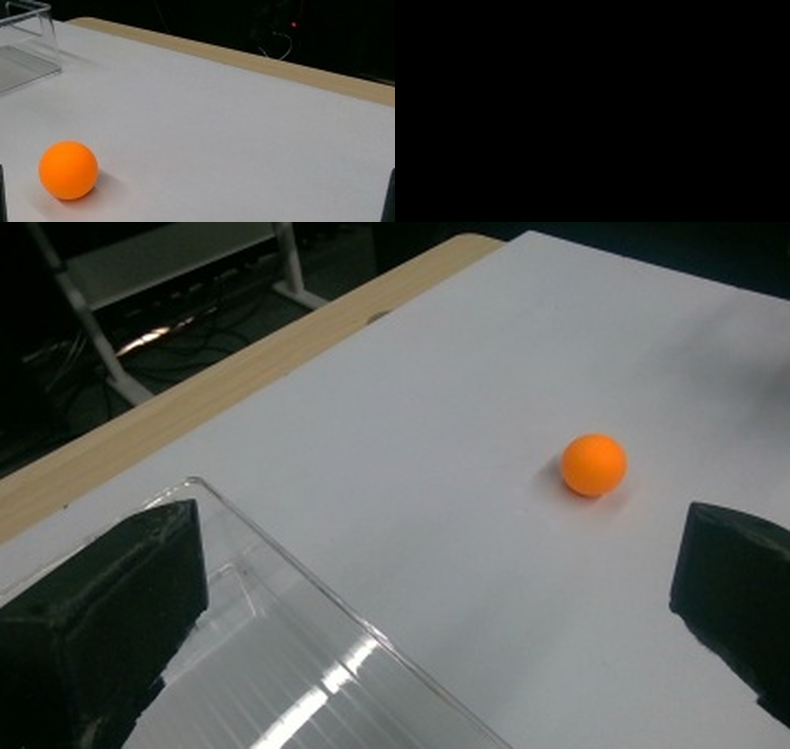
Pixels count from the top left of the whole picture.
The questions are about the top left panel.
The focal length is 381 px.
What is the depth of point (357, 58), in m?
1.300
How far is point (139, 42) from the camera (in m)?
0.528
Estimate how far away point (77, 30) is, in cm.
59.2
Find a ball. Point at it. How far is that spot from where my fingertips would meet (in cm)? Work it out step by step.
Where the fingertips would meet: at (183, 178), depth ≈ 11.2 cm
Ball: at (69, 170), depth ≈ 24.4 cm
Forward = object depth - fingertip depth = 24.4 - 11.2 = 13.2 cm
Right of the fingertips ≈ -6.3 cm
Down from the fingertips ≈ 0.5 cm
Distance = √(forward² + right² + down²) = √(13.2² + (-6.3)² + 0.5²) = 14.6 cm
